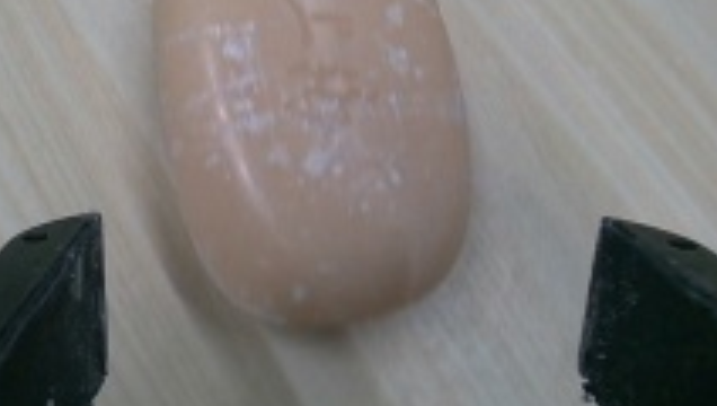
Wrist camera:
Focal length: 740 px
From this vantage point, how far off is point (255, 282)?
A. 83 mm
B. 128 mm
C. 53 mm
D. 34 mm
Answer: B
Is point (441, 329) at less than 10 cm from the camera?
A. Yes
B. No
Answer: B
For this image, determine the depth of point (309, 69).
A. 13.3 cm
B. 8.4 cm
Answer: A
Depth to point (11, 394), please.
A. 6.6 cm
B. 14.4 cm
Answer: A
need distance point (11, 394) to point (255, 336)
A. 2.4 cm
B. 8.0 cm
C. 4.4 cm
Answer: B
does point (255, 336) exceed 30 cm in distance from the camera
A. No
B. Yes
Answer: A
